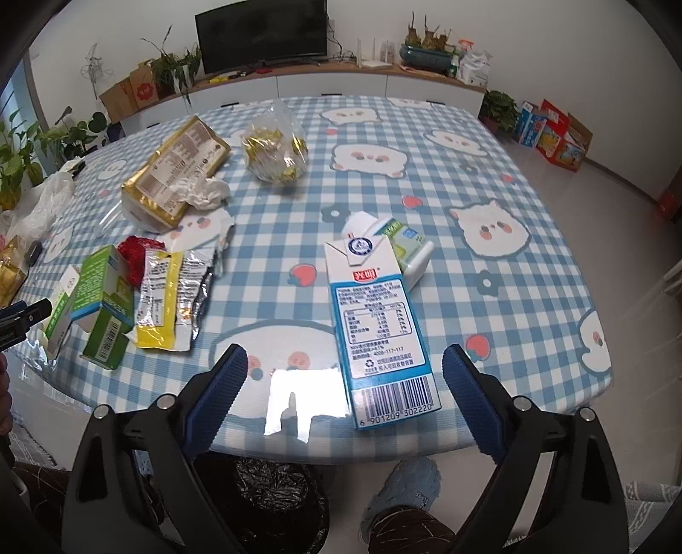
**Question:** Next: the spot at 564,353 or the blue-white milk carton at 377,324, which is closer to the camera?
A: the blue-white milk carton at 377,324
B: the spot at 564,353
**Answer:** A

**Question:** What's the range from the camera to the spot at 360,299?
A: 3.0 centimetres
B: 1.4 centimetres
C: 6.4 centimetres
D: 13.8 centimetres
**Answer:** D

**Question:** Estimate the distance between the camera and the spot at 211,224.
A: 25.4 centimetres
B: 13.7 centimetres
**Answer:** A

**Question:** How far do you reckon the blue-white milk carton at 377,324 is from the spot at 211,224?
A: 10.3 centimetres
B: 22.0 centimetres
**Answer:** B

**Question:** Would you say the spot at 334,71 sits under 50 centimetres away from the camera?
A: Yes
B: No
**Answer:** B

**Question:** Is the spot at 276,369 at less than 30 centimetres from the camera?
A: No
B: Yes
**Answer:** B

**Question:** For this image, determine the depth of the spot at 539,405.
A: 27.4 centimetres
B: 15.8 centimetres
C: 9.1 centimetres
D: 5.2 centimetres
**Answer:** B

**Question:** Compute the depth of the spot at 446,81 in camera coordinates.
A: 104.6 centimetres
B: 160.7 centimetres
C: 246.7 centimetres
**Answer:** A

